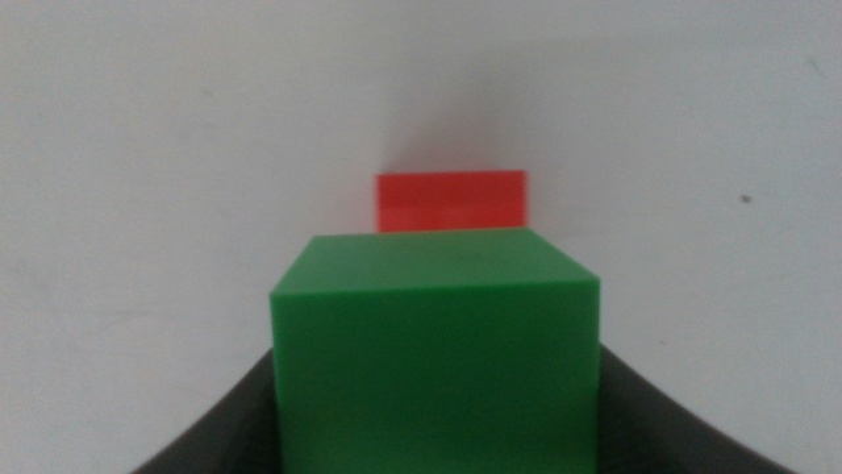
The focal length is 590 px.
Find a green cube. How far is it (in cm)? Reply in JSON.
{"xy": [437, 349], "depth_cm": 10.3}
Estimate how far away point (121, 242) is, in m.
0.24
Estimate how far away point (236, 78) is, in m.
0.24
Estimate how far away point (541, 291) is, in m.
0.11
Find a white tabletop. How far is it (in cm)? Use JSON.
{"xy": [159, 157], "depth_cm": 23.9}
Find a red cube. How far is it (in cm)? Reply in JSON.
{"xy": [453, 202], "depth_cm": 23.9}
